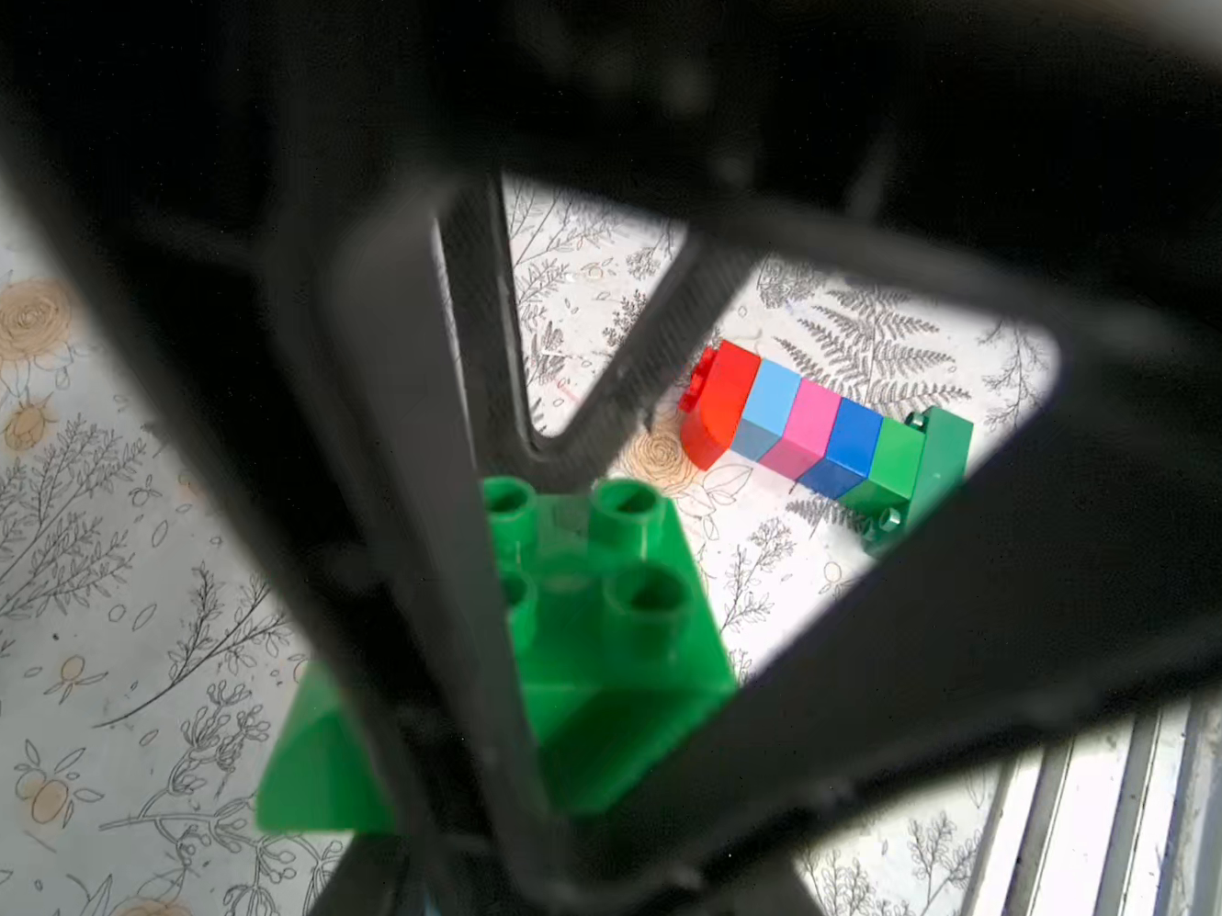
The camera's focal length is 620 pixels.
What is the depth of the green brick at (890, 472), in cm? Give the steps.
True span: about 4.1 cm
Opposite edges: (866, 514), (915, 429)
Apparent span = sqrt((915 - 866)^2 + (514 - 429)^2) = 98 px
Distance = focal length * true span / apparent span = 620 * 4.1 / 98 = 25.9 cm
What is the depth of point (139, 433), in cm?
28.5
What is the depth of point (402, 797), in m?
0.050
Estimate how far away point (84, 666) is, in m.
0.245
